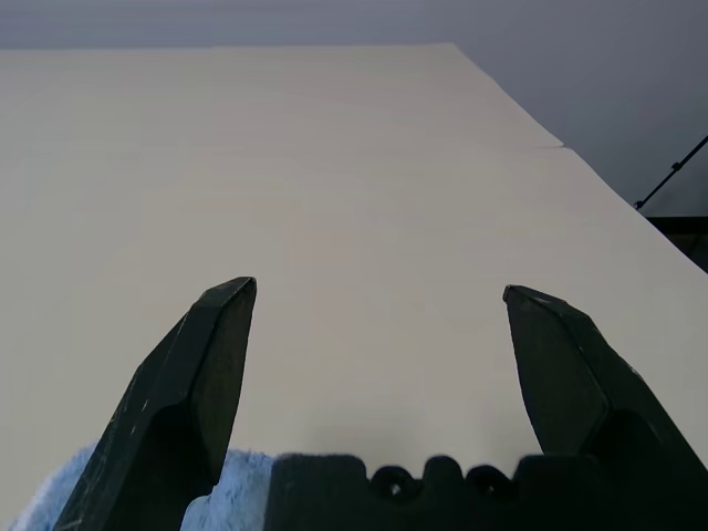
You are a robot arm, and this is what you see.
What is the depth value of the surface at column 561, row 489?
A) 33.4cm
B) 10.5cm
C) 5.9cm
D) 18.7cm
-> C
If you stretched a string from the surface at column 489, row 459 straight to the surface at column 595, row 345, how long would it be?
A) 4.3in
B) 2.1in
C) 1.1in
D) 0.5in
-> A
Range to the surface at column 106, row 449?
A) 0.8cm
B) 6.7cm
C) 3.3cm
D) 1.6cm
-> B
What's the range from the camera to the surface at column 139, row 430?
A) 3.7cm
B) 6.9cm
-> B
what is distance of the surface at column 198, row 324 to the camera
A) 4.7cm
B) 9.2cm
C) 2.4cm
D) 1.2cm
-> B
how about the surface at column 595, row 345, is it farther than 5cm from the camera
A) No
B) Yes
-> B
